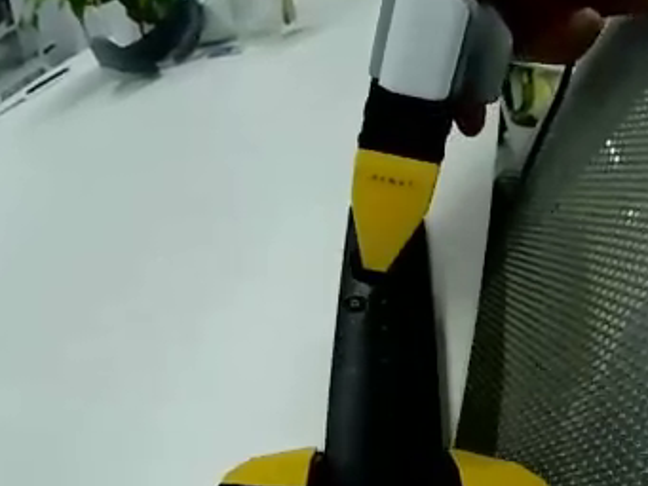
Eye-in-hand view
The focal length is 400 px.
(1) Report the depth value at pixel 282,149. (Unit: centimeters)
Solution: 28.2 centimeters.
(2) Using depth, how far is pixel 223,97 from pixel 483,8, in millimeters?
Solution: 331 millimeters.
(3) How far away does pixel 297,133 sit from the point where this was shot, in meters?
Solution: 0.295 meters.
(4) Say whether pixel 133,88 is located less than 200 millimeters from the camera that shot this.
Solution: No.
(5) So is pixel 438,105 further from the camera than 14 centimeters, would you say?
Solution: No.
